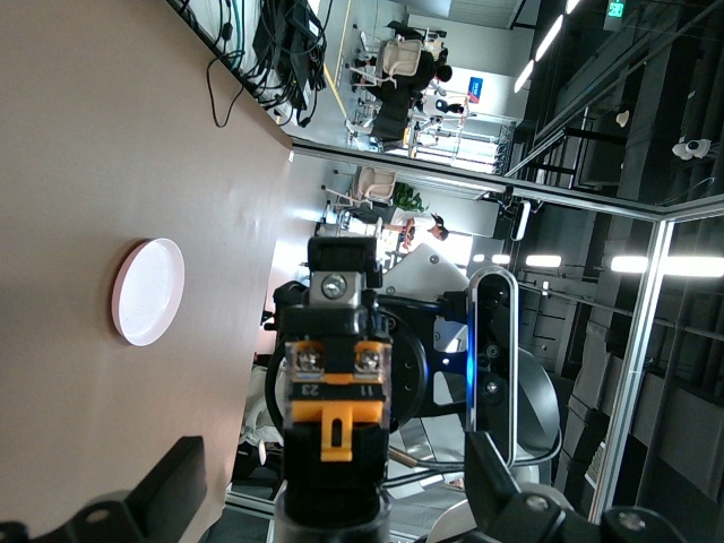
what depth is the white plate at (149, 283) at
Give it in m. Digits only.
0.733

